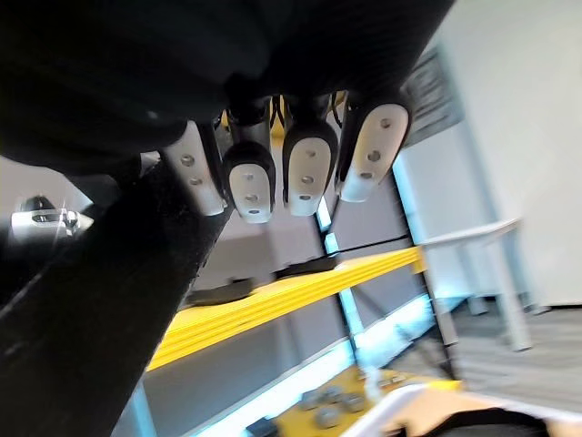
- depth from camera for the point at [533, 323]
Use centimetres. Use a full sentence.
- Looking through the camera, the point at [533, 323] is about 177 cm away.
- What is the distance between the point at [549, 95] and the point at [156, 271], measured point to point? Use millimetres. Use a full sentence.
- The Euclidean distance from the point at [549, 95] to the point at [156, 271] measures 2419 mm.
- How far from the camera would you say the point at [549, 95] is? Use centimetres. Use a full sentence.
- The point at [549, 95] sits 163 cm from the camera.
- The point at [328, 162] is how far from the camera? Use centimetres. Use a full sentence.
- Measured from the camera, the point at [328, 162] is 9 cm away.
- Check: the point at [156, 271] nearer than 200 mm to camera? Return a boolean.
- True
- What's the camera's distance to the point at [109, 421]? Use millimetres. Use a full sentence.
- Measured from the camera, the point at [109, 421] is 91 mm away.
